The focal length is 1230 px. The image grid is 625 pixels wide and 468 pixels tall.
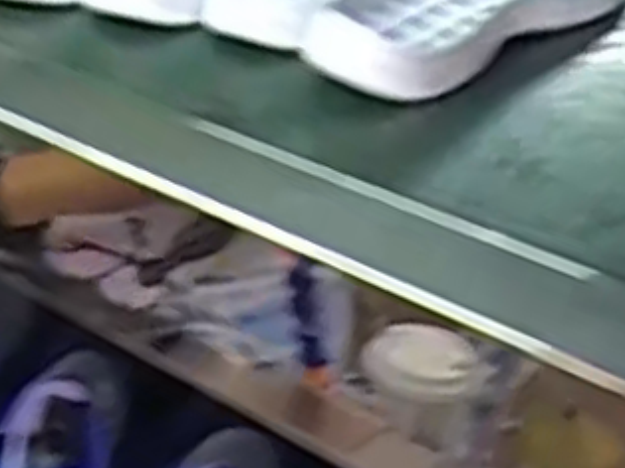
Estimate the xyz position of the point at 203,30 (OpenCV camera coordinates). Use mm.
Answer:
(-51, -94, 570)

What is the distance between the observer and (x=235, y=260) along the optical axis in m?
1.205

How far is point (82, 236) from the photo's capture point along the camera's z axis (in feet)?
3.740

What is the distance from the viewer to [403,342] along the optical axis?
929 millimetres

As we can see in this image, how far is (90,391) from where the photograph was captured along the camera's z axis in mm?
833

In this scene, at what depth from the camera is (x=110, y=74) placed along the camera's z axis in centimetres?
57.4

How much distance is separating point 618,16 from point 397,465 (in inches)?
14.52

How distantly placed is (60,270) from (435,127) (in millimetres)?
671

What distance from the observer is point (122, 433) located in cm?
93.7

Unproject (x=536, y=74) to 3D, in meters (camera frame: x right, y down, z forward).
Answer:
(0.096, -0.068, 0.529)

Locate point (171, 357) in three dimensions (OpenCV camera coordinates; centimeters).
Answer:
(-11.2, 9.9, 97.5)

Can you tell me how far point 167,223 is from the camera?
1.186 metres

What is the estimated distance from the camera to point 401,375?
2.964ft

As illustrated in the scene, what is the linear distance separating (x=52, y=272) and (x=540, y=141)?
70.9 cm

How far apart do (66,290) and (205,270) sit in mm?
151

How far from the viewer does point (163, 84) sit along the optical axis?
22.18 inches

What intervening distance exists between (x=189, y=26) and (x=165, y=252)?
631 mm
